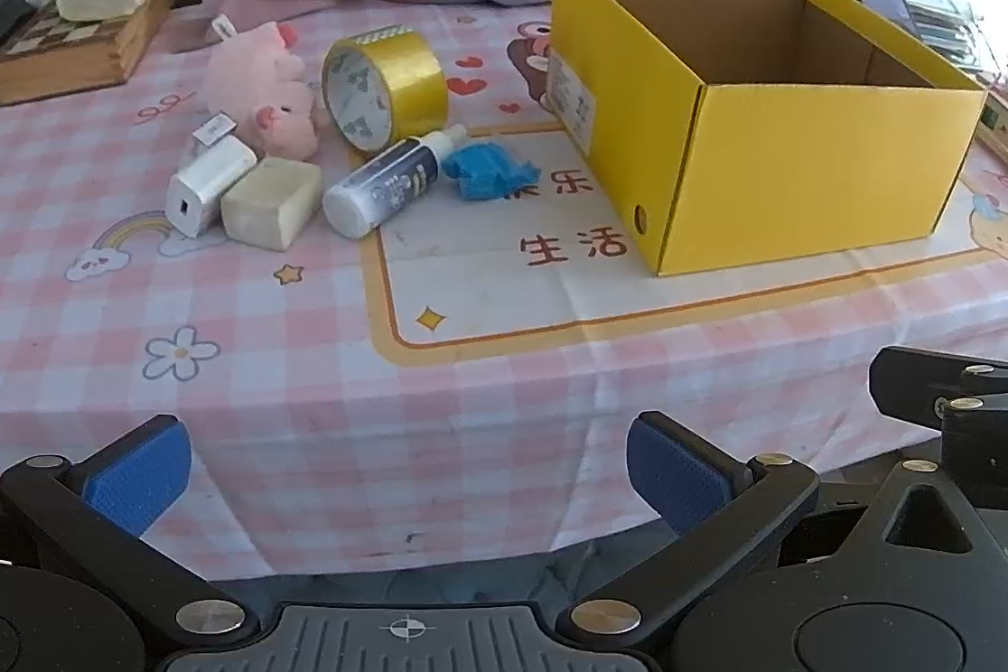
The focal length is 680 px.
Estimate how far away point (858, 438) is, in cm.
40.5
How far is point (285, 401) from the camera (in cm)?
30.7
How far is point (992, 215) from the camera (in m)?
0.41
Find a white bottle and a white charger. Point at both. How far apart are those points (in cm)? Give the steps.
White bottle: at (387, 187), depth ≈ 39.0 cm
White charger: at (210, 187), depth ≈ 38.0 cm
Offset in the image plane ≈ 10.2 cm
Depth offset = 39.0 - 38.0 = 1.0 cm
Straight-line distance = √(offset in the image plane² + depth offset²) = √(10.2² + 1.0²) = 10.2 cm
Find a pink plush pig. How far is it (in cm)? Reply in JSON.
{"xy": [274, 95], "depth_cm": 43.3}
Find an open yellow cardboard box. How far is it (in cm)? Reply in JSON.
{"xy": [798, 167], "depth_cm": 32.4}
